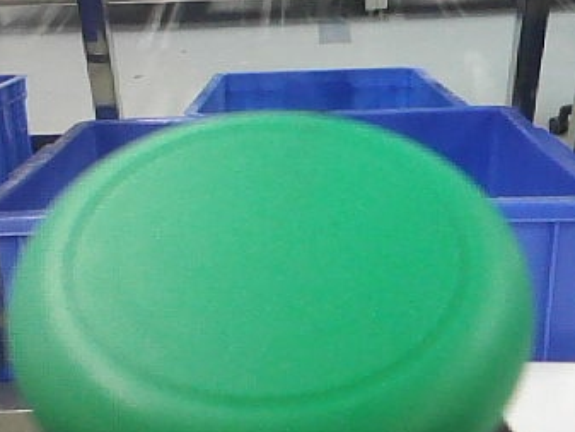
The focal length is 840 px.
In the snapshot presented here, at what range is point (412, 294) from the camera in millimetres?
75

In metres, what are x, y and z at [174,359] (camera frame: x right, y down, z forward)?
(-0.010, 0.012, 0.071)

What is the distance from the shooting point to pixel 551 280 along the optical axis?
0.63 meters

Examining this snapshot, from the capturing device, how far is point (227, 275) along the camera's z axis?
0.250ft

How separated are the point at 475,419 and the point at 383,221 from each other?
2.0 cm

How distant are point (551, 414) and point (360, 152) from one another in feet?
1.78

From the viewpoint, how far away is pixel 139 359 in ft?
0.23

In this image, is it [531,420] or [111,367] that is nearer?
[111,367]

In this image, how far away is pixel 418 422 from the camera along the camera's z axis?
0.07 m

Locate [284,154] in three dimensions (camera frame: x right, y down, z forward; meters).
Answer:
(0.000, -0.006, 0.088)

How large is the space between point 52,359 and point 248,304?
0.02m

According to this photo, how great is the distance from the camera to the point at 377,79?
1.35 meters

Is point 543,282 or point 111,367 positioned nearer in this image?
point 111,367

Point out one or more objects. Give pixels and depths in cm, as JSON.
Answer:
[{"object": "round green-capped push button", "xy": [268, 315], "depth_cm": 7.4}]

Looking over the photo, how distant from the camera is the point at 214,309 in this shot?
74 millimetres

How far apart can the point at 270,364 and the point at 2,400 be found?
69.0 centimetres

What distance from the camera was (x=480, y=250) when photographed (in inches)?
3.10

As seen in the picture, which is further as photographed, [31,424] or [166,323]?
[31,424]
